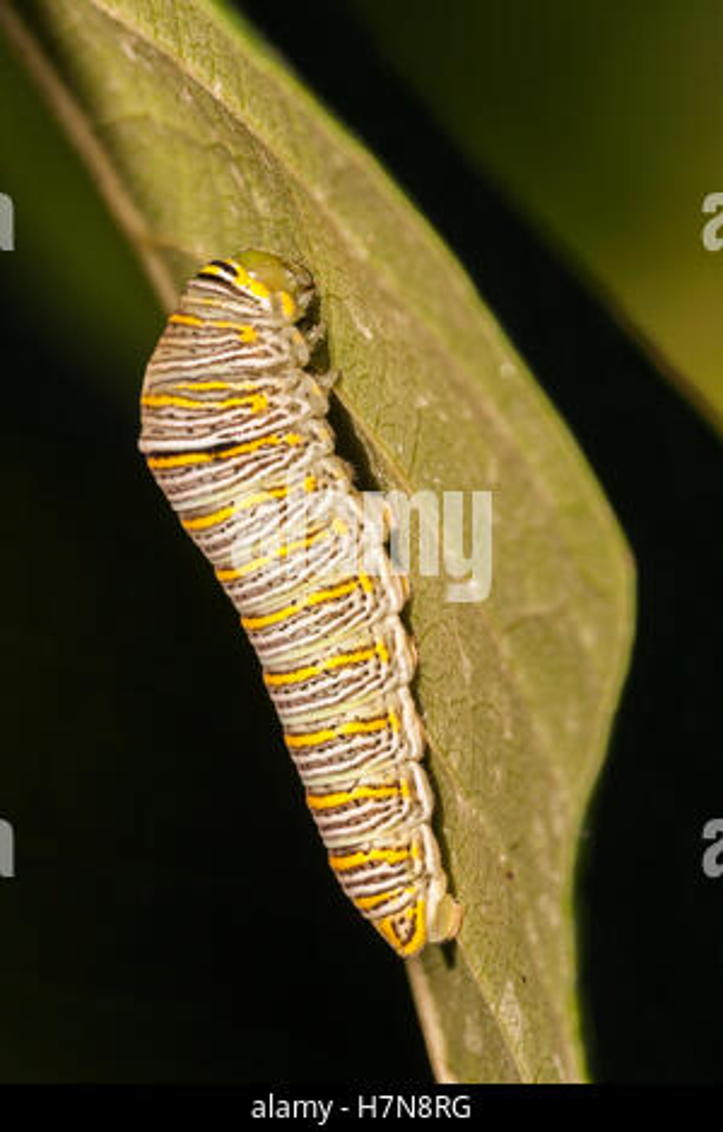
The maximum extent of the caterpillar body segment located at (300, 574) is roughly 4 cm.
